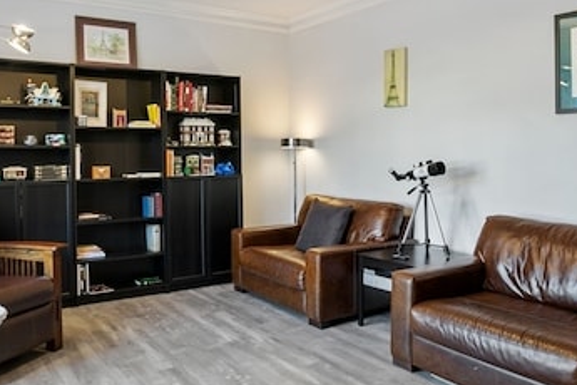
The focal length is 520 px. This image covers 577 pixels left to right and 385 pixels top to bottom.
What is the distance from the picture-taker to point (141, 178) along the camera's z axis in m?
4.68

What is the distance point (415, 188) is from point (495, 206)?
661 mm

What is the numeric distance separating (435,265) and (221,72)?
9.89ft

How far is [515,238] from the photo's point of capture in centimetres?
338

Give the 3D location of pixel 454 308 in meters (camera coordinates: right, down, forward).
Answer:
(0.88, 0.61, 2.96)

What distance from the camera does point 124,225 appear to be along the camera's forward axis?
16.1ft

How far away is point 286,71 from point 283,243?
2.02m

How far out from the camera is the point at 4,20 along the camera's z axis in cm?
409

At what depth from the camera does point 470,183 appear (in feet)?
13.3

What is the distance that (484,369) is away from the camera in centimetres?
276

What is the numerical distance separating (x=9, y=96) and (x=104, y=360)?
236cm

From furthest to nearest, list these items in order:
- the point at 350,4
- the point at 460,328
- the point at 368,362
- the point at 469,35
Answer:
the point at 350,4 > the point at 469,35 > the point at 368,362 > the point at 460,328

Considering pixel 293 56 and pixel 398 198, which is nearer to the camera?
pixel 398 198

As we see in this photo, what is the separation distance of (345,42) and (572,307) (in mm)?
3066

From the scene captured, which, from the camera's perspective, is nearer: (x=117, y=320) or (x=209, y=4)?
(x=117, y=320)

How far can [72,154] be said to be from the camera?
13.9 feet

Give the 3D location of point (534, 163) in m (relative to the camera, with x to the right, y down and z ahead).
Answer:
(1.64, -0.21, 3.65)

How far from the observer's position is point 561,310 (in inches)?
119

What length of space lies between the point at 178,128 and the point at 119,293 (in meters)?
1.63

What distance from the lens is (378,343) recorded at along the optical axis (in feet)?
12.0

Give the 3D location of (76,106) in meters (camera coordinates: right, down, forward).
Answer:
(-1.87, -0.76, 4.44)

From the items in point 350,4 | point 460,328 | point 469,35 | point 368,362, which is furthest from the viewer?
point 350,4
